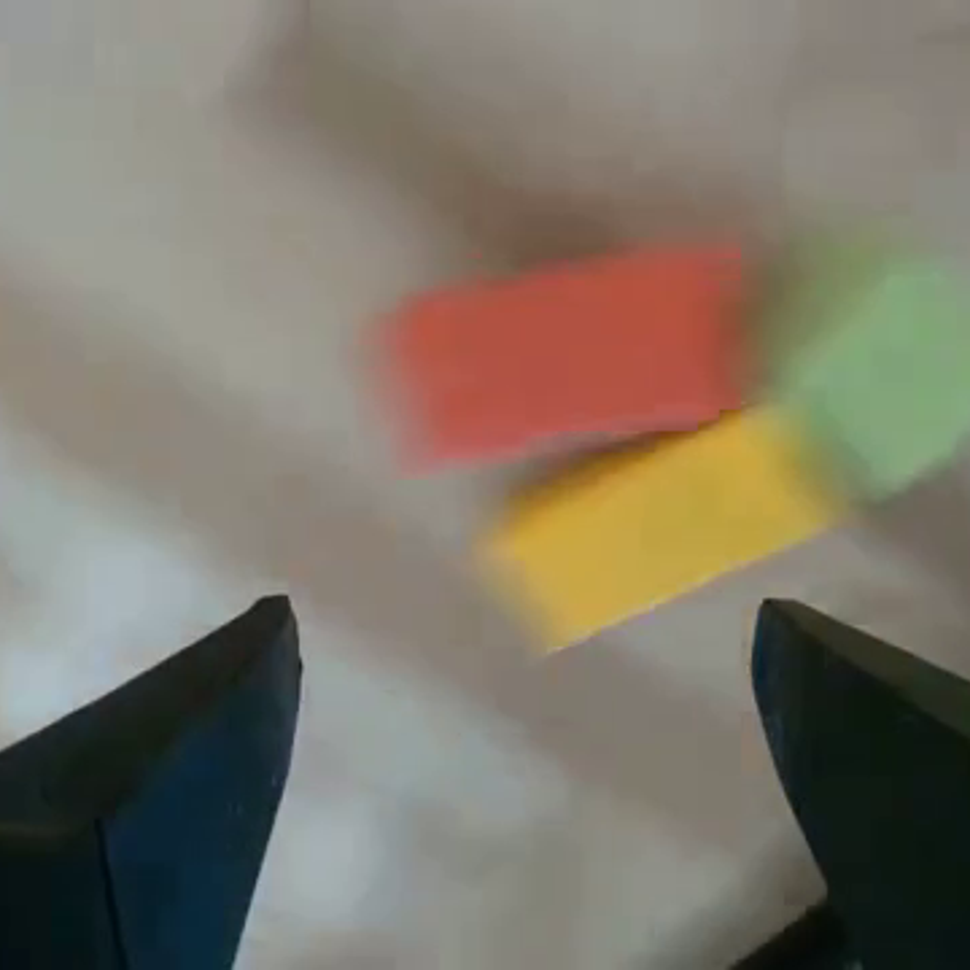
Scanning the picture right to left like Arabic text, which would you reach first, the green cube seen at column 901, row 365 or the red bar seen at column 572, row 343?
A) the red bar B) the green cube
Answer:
B
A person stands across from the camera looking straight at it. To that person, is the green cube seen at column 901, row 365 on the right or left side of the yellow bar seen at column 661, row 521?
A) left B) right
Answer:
A
